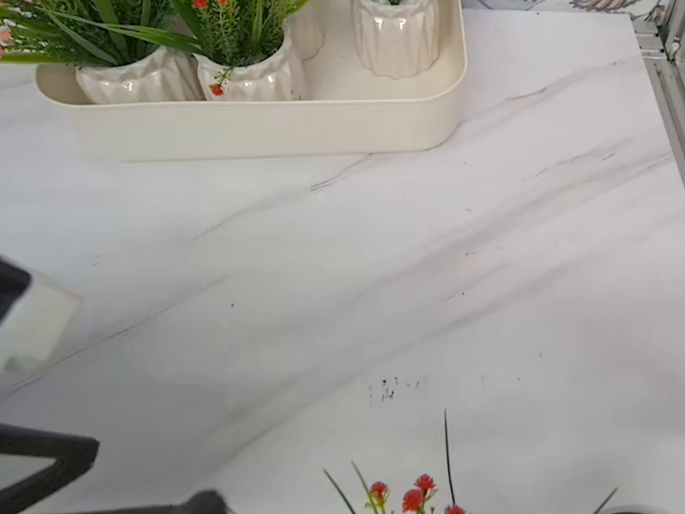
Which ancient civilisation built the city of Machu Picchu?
The Inca built Machu Picchu in the 15th century.

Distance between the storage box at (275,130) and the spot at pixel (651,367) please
371 millimeters

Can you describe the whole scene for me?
A pale, marble-patterned surface fills most of the view, with some small dark marks on it. At the top, a cream tray with rounded corners holds glossy white pots, some with leafy flowering plants. Another plant pokes in at the bottom, and blurry black and white parts, probably of the gripper, show at the left.

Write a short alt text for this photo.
Potted plants on a marble-look tabletop

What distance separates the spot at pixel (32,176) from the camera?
602 millimeters

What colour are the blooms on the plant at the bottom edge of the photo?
The blooms there are red.

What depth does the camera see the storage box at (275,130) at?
535 millimeters

